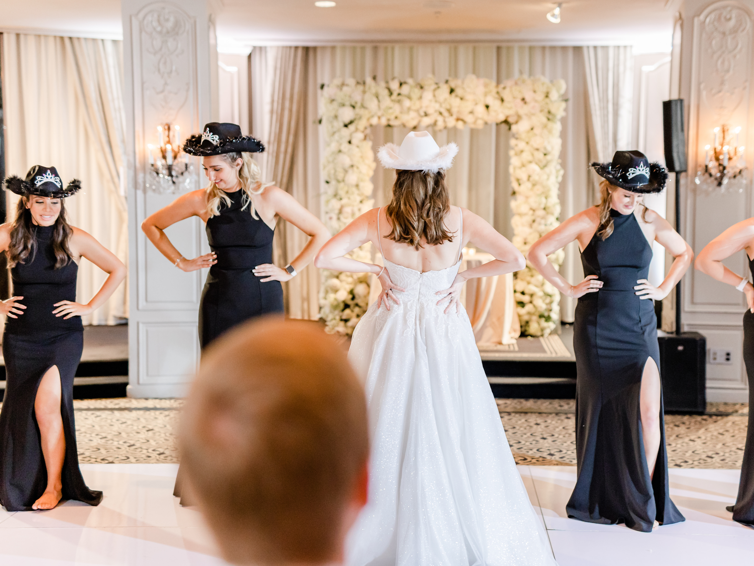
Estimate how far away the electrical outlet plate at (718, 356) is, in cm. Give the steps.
Edges: (708, 356), (731, 356)
True size ≈ 19.2 cm
Apparent size = 731 - 708 = 23 px
Focal length ≈ 770 px
Depth = focal length × true size / apparent size = 770 × 19.2 / 23 = 642.8 cm
